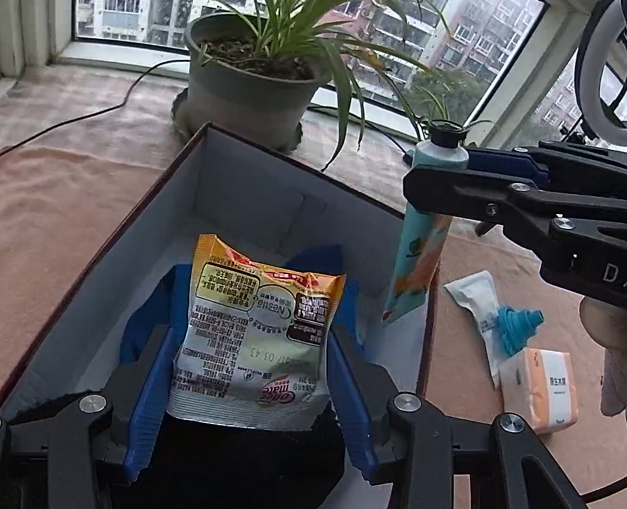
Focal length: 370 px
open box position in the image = (138, 223)
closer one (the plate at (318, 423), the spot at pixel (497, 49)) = Not in this picture.
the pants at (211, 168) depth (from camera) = Not in the image.
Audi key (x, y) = Audi key not visible.
